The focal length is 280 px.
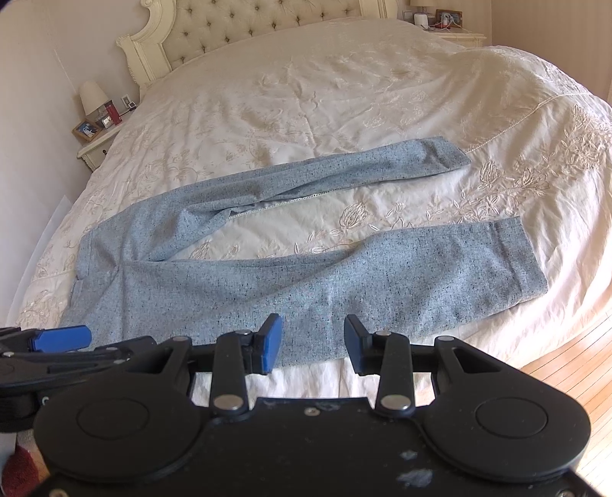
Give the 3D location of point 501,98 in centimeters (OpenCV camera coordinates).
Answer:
(42.6, -35.1, 47.4)

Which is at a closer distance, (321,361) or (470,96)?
(321,361)

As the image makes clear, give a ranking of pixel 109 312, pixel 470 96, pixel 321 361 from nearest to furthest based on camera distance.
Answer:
pixel 321 361
pixel 109 312
pixel 470 96

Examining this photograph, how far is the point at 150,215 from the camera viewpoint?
1.768 feet

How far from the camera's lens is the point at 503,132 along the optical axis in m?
0.440

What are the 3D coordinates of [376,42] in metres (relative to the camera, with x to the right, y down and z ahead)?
(0.293, -0.996, 1.059)

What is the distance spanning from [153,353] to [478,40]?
2318 mm

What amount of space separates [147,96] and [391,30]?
1510 mm

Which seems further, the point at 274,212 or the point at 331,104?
the point at 331,104

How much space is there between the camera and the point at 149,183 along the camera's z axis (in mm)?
663

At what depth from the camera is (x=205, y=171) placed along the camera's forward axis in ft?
2.045

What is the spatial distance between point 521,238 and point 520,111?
323 millimetres

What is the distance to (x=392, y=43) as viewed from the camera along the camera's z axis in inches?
39.65

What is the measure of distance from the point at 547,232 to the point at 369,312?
1.001ft

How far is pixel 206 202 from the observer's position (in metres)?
0.496

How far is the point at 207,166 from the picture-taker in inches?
25.20

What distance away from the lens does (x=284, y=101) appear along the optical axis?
2.569 ft

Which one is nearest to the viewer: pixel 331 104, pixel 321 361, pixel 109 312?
pixel 321 361

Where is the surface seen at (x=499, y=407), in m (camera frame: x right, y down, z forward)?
(0.042, 0.035, 0.047)

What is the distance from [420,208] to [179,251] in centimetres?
41.7

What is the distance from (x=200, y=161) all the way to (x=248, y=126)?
0.574 ft

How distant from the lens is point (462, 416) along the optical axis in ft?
0.155
